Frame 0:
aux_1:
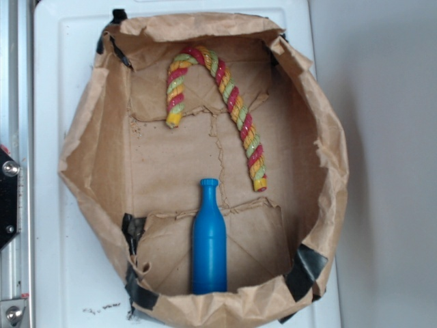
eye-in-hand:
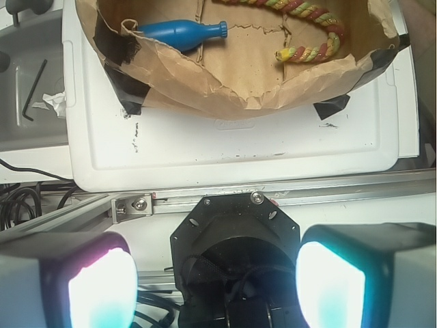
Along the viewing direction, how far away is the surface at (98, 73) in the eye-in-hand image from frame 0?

27.2 cm

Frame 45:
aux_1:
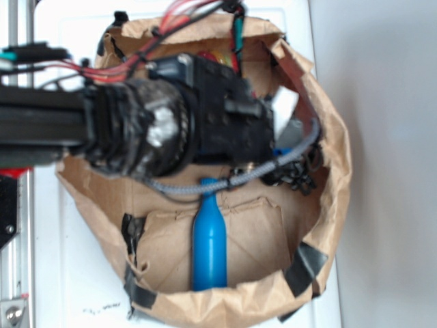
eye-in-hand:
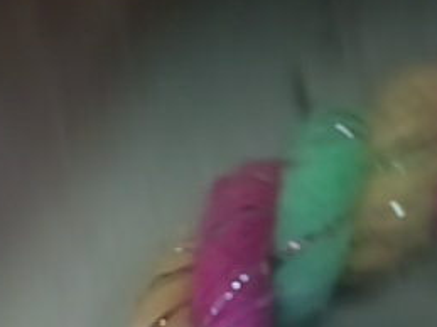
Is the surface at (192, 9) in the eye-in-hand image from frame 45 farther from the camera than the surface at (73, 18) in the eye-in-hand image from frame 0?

No

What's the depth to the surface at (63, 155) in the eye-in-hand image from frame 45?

7.2 cm

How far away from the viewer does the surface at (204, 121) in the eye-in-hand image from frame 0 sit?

27.3 cm

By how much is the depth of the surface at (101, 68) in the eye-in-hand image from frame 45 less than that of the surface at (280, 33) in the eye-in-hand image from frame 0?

18.7 cm

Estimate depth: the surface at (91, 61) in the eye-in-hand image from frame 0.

27.1 cm

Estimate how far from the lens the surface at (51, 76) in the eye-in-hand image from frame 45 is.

7.5 cm

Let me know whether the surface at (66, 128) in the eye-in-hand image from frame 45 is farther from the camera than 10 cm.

No

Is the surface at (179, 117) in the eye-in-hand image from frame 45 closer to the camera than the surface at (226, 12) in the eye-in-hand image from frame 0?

Yes

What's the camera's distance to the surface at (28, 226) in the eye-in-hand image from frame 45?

6.9 cm

